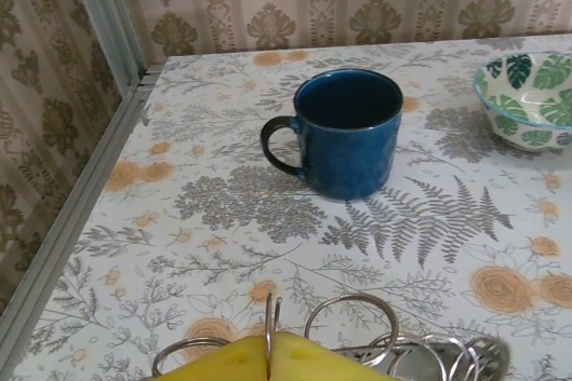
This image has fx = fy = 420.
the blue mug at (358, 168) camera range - 35 centimeters
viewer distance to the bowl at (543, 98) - 42 centimeters
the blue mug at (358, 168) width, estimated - 10 centimeters
